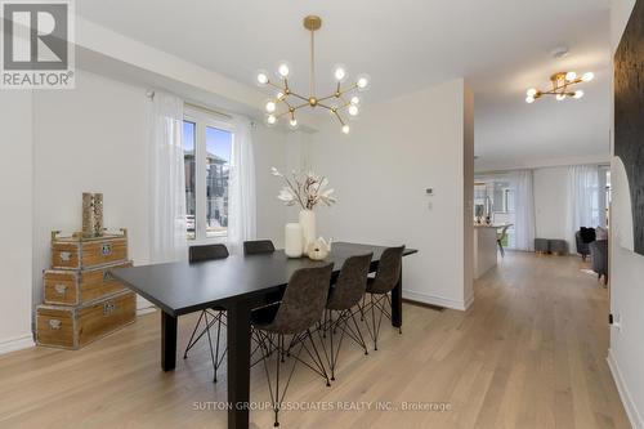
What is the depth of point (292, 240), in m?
2.570
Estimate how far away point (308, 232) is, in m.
2.662
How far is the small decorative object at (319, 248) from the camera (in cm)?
248.8
